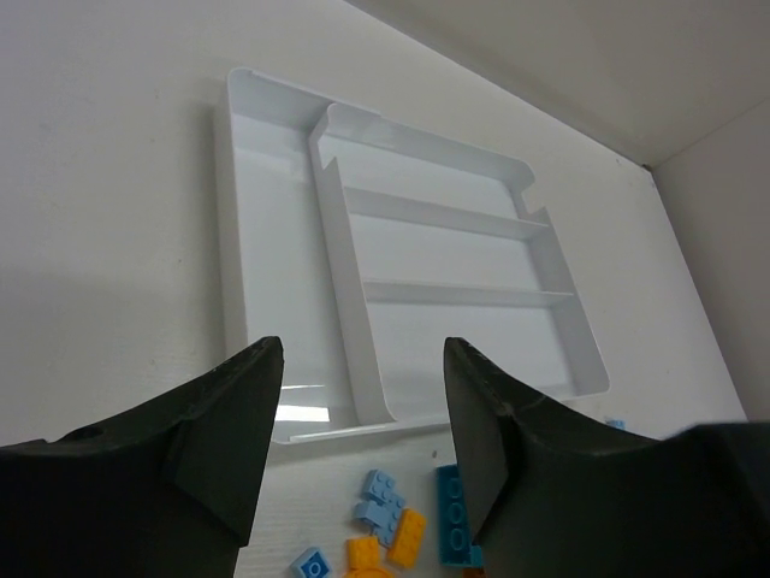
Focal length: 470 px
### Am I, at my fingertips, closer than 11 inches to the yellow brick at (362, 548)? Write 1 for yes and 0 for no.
1

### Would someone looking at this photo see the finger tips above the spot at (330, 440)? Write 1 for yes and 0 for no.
1

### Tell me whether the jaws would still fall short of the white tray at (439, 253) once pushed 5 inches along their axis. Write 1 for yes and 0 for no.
1

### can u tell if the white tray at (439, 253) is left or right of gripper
right

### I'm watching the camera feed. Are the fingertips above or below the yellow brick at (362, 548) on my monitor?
above

